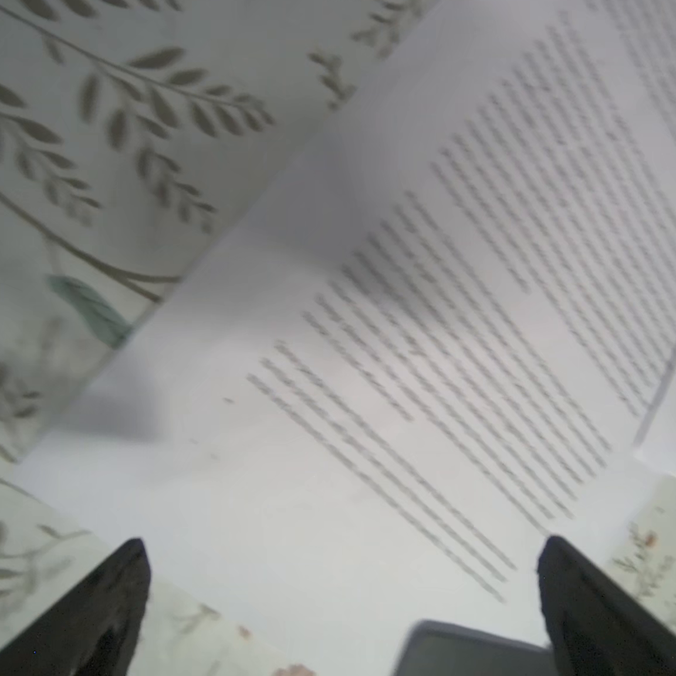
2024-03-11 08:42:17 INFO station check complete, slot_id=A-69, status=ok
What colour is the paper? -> The paper is white.
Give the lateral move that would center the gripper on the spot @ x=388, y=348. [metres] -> 0.017 m to the right
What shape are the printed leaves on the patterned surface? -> Mostly narrow ovals
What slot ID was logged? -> Slot A-69
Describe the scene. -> A page of printed text lies at an angle on a pale surface decorated with leafy branches. The view is blurry, and dark gripper tips show at the bottom corners. Part of a dark grey object is visible at the bottom edge.
